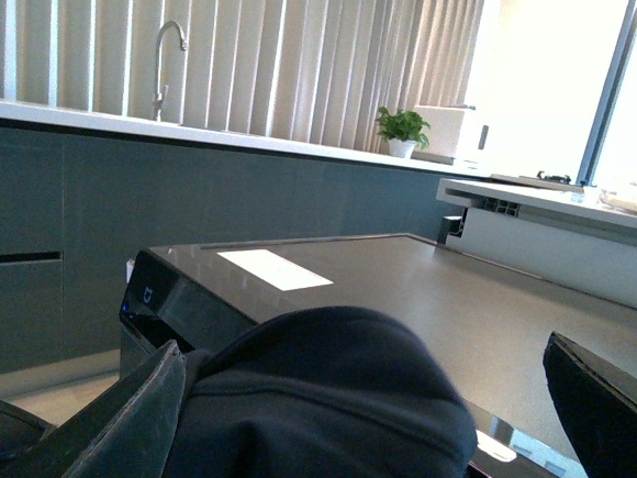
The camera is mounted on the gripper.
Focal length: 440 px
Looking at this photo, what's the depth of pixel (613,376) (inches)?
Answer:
approx. 3.2 inches
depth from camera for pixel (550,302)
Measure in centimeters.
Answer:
approx. 60.3 centimeters
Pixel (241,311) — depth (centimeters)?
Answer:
approx. 34.6 centimeters
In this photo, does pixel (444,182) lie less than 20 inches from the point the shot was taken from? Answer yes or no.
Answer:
no
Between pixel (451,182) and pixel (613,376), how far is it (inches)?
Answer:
approx. 31.3 inches
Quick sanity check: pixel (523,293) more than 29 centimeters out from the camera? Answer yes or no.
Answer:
yes
